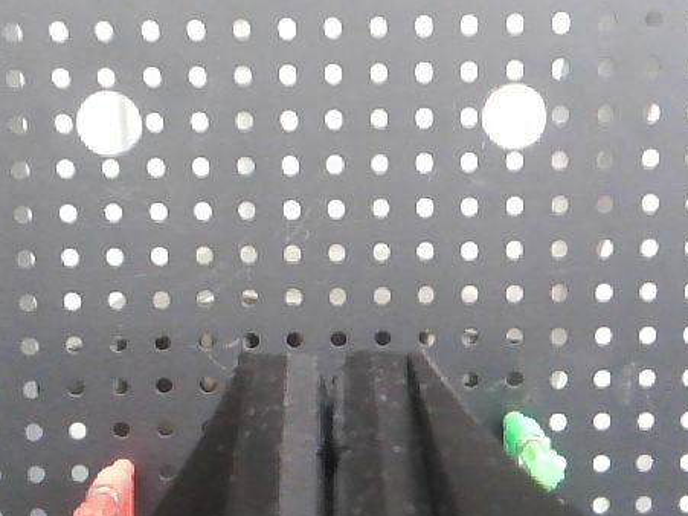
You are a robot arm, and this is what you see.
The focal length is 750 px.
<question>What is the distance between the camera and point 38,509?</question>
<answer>29 cm</answer>
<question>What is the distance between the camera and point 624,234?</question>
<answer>28 cm</answer>
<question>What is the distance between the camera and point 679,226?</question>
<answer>28 cm</answer>
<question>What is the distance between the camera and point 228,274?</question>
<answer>28 cm</answer>
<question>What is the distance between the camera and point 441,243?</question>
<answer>28 cm</answer>
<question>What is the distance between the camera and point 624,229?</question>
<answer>28 cm</answer>
